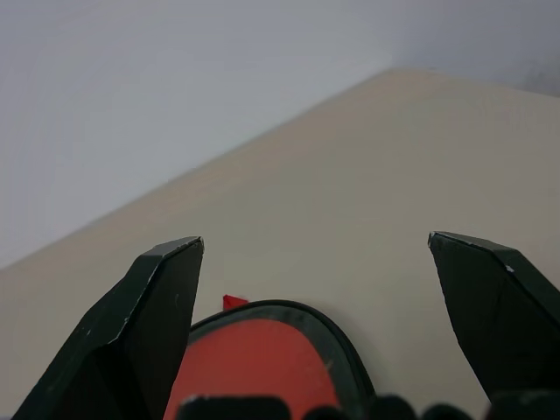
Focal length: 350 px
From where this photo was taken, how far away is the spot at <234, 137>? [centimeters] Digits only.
63.3

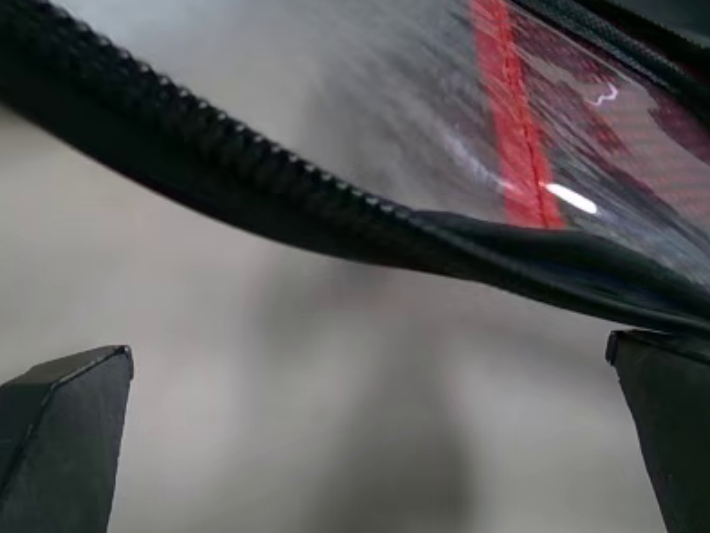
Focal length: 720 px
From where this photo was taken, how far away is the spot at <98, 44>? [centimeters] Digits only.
6.5

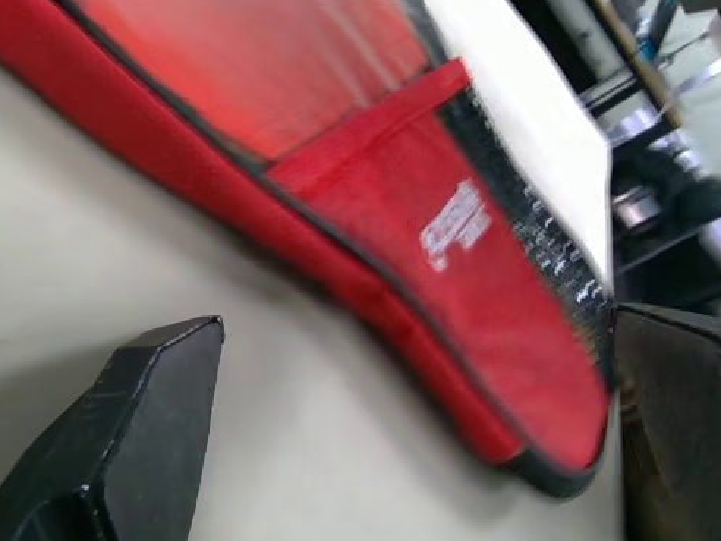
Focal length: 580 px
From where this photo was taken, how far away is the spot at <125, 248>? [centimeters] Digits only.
10.5

